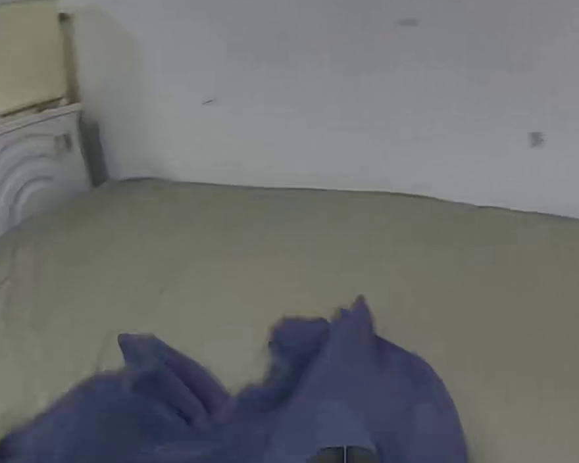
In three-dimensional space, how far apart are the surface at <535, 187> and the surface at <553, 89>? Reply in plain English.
They're about 269 mm apart.
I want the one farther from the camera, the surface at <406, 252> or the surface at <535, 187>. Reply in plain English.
Looks like the surface at <535, 187>.
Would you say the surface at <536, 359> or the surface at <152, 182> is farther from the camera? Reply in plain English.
The surface at <152, 182> is more distant.
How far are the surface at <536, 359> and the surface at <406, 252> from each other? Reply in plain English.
Just about 303 mm.
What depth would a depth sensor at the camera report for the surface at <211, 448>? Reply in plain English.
About 267 mm.
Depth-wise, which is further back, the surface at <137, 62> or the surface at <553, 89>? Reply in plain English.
The surface at <137, 62>.
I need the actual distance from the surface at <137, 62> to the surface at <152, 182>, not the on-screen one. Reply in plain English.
Estimated: 479 mm.
